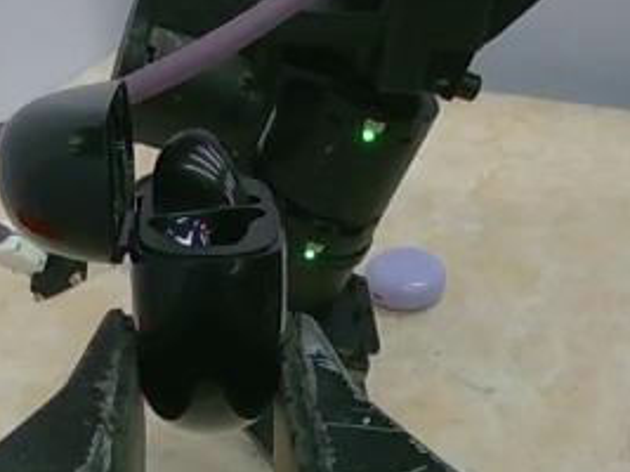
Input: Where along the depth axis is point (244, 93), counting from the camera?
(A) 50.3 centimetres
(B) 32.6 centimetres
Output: (B) 32.6 centimetres
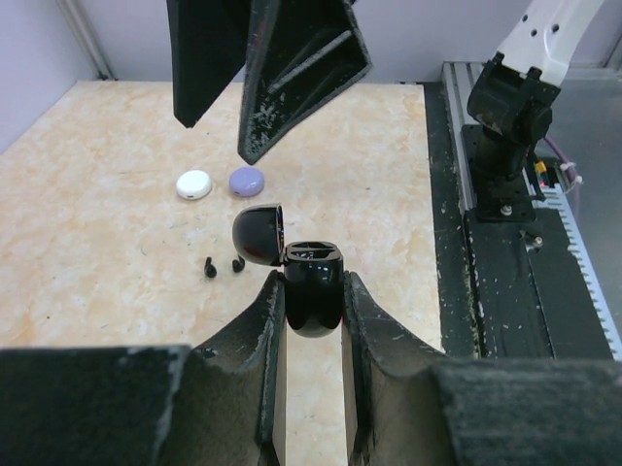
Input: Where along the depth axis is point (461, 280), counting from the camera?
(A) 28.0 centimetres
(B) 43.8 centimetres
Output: (B) 43.8 centimetres
